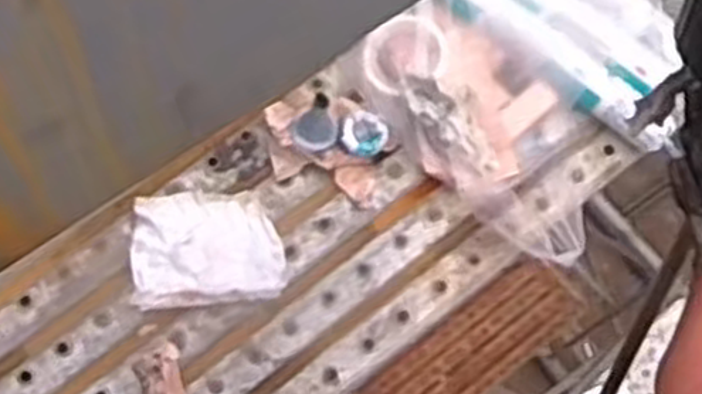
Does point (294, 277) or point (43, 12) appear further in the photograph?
point (294, 277)

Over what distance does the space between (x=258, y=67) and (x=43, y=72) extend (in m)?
0.096

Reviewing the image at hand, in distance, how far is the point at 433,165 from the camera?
1141 mm

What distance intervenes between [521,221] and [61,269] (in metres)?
0.501

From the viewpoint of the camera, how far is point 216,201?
111.8 centimetres

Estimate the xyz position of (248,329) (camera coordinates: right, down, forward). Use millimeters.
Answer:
(-110, 142, 1083)

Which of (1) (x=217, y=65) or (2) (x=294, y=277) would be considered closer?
(1) (x=217, y=65)

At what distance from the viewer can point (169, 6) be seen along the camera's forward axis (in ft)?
0.905

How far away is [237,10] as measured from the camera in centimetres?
30.2

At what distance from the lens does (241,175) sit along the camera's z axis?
1.148 meters

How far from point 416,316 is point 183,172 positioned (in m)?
0.301

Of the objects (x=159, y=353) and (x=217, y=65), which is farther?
(x=159, y=353)

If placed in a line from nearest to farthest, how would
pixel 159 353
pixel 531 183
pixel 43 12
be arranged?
1. pixel 43 12
2. pixel 159 353
3. pixel 531 183

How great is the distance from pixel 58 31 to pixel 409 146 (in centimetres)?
90.2

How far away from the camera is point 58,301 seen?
1.068 metres

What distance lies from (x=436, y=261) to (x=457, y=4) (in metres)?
0.291

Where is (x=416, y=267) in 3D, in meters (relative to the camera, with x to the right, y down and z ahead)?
(0.069, 0.076, 1.105)

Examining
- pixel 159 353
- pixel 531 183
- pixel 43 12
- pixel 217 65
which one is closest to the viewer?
pixel 43 12

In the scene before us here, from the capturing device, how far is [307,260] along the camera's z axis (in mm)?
1110

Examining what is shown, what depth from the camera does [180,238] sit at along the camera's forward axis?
109.0 centimetres

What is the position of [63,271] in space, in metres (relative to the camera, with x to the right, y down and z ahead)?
(-0.310, 0.079, 1.075)

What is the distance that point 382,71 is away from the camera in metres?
1.154

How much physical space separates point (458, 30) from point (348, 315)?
346 millimetres
